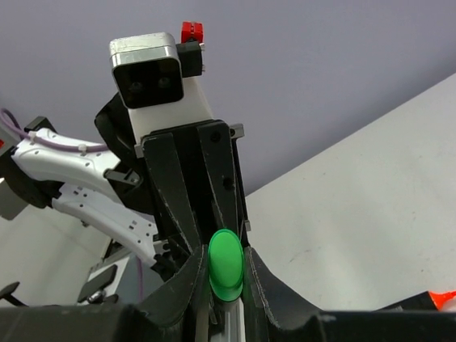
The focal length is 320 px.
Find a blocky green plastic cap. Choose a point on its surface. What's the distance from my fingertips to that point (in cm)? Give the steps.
Where the fingertips would meet: at (226, 237), depth ≈ 14.9 cm
Blocky green plastic cap: at (225, 250), depth ≈ 13.2 cm
Ahead = object depth - fingertip depth = 13.2 - 14.9 = -1.7 cm
Right of the fingertips ≈ 0.0 cm
Down from the fingertips ≈ 0.3 cm
Total distance = √(ahead² + right² + down²) = √((-1.7)² + 0.0² + 0.3²) = 1.7 cm
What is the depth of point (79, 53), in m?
0.636
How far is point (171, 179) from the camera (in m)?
0.205
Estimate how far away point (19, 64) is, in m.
0.646
